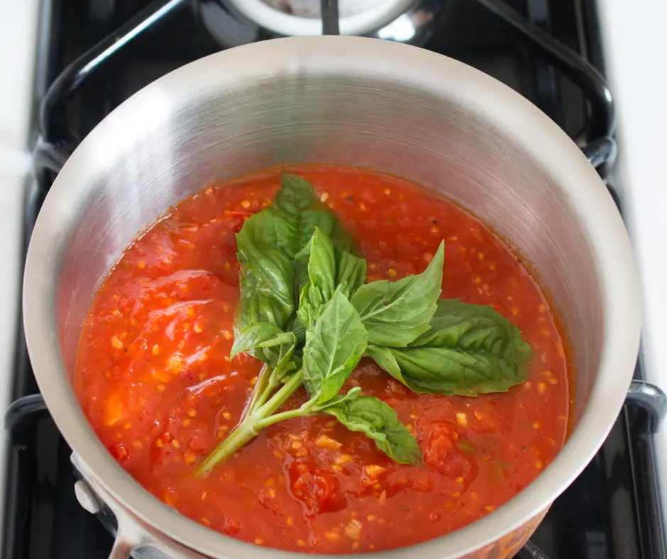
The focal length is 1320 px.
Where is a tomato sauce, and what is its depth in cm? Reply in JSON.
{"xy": [311, 457], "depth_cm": 51.0}
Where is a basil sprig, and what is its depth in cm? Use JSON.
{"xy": [349, 326], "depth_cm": 48.3}
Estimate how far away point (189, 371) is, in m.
0.53
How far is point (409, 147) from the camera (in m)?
0.58
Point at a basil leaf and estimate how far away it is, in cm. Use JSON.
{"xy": [460, 353], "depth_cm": 52.2}
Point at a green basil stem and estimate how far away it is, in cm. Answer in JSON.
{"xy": [250, 424], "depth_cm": 50.3}
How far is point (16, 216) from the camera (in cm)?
56.6
